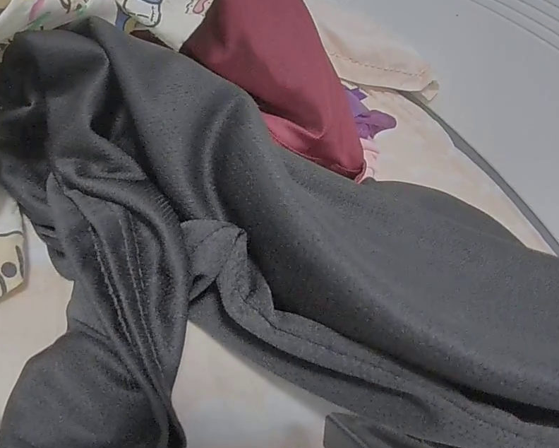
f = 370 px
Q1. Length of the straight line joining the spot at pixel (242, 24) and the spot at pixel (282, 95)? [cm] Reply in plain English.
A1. The spot at pixel (242, 24) and the spot at pixel (282, 95) sit about 5.1 cm from each other.

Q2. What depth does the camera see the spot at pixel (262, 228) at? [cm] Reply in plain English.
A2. The range from the camera to the spot at pixel (262, 228) is 11.9 cm.

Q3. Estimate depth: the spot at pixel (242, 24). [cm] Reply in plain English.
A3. The distance between the lens and the spot at pixel (242, 24) is 21.4 cm.

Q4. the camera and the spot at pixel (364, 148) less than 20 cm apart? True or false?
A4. False.

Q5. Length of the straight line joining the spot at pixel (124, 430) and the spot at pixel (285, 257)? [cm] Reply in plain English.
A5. The straight-line distance between the spot at pixel (124, 430) and the spot at pixel (285, 257) is 7.0 cm.

